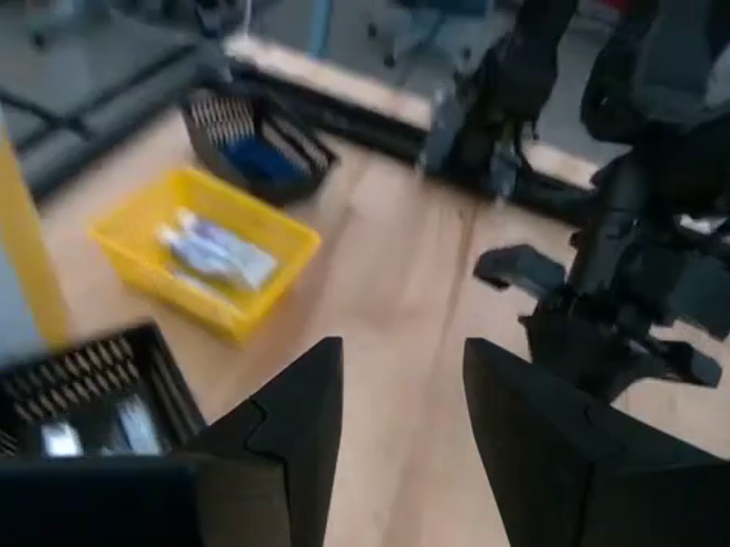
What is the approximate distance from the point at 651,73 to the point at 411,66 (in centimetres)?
239.3

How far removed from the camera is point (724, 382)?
49.3 cm

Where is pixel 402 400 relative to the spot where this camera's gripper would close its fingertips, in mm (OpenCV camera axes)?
(21, 83, 288)

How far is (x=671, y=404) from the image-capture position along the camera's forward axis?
0.457 metres

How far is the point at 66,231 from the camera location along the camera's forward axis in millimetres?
438

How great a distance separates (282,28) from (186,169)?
2.407 meters

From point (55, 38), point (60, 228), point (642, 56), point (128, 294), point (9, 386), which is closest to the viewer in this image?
point (9, 386)

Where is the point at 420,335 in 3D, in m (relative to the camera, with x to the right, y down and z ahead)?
(0.050, 0.056, 0.447)

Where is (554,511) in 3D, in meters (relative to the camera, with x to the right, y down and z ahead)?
(0.026, 0.033, 0.067)

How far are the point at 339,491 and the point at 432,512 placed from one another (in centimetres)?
6.7

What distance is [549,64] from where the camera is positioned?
19.60 inches

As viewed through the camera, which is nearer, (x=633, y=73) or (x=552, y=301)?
(x=552, y=301)

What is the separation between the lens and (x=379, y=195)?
573 millimetres

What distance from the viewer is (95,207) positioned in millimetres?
466

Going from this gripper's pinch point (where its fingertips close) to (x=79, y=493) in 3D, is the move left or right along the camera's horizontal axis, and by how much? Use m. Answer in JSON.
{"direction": "left", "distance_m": 0.030}

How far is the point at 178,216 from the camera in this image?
1.485 feet

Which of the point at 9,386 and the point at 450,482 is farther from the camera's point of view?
the point at 450,482

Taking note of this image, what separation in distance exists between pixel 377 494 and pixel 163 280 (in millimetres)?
221

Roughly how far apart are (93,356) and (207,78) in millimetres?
436

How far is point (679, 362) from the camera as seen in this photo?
0.332 metres

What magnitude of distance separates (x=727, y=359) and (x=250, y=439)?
0.607 meters

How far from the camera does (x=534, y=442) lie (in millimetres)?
71

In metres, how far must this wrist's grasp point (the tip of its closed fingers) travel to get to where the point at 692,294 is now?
0.239

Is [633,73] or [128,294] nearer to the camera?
[633,73]

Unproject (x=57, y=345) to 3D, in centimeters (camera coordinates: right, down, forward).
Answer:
(-21.3, 5.0, 33.6)

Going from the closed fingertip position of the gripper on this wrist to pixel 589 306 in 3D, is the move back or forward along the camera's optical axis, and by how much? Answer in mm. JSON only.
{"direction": "forward", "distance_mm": 195}

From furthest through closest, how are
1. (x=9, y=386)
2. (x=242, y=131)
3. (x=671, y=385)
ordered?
(x=242, y=131)
(x=671, y=385)
(x=9, y=386)
